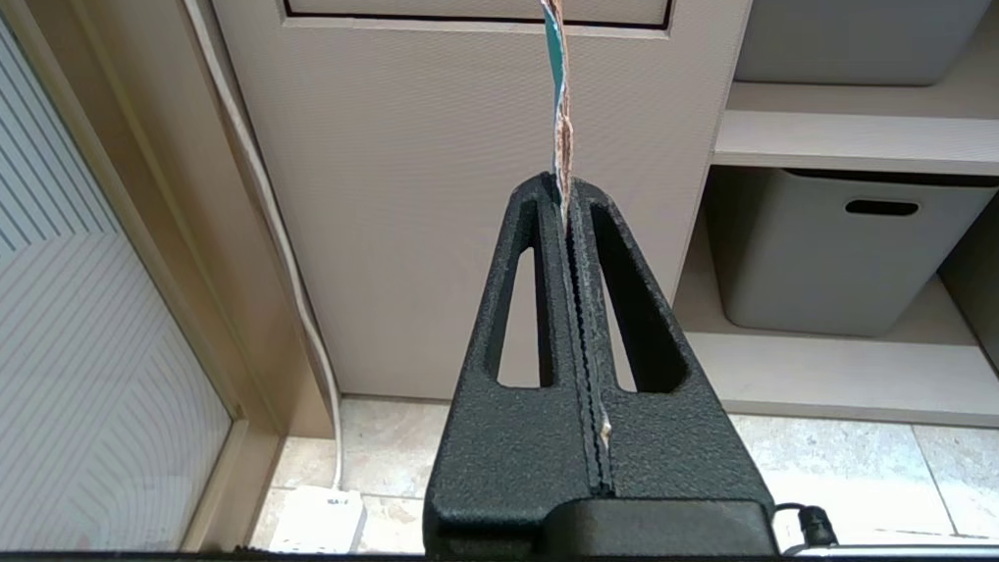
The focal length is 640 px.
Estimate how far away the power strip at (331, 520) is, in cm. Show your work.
Actual size ≈ 10.6 cm
Opposite edges: (279, 519), (363, 521)
Size in the image = √((363 − 279)² + (521 − 519)²) = 84 px
Distance = focal length × actual size ÷ size in the image = 640 × 10.6 ÷ 84 = 80.8 cm
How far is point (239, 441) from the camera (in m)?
0.748
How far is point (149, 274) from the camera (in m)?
0.582
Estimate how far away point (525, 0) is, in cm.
49.0
